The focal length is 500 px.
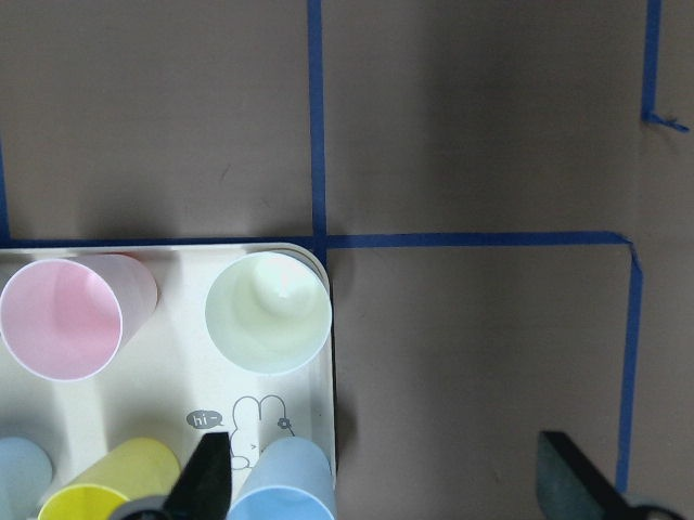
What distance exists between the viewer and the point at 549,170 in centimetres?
36.8

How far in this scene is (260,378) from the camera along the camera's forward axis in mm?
396

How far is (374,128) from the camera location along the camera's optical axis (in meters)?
0.364

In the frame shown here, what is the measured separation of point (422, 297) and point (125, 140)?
0.814 feet

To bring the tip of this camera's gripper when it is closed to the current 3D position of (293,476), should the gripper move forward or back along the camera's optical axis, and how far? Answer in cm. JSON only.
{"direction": "forward", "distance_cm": 17.4}

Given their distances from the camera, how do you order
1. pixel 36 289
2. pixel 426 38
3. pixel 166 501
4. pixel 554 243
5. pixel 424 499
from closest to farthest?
pixel 166 501 < pixel 36 289 < pixel 426 38 < pixel 554 243 < pixel 424 499

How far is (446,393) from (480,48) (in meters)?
0.259

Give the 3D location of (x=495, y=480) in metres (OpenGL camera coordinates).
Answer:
(0.118, -0.178, -0.408)

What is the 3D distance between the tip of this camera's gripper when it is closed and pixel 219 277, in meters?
0.191

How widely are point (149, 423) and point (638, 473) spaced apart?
39.6cm

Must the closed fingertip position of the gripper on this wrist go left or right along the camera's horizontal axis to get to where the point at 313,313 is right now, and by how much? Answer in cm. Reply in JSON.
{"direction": "left", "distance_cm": 3.9}

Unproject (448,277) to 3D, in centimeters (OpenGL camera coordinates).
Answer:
(7.5, -1.2, -38.1)

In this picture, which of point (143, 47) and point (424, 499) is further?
point (424, 499)

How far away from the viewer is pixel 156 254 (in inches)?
14.84

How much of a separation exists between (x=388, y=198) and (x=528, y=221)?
0.105 m

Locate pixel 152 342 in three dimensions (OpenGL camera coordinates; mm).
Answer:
(-153, -63, -390)

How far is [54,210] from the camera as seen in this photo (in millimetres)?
374

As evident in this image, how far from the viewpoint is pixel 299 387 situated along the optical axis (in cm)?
39.6

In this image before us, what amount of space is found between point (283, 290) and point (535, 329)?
195 mm

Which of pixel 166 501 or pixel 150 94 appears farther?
pixel 150 94

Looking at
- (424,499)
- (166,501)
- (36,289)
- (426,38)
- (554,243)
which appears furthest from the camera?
(424,499)

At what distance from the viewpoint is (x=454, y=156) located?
0.367 meters

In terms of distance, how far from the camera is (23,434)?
1.313ft

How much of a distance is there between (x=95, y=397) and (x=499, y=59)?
397 millimetres

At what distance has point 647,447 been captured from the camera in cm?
40.3

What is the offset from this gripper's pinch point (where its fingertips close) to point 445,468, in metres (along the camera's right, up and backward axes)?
(0.065, -0.110, -0.246)

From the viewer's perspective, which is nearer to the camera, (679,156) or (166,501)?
(166,501)
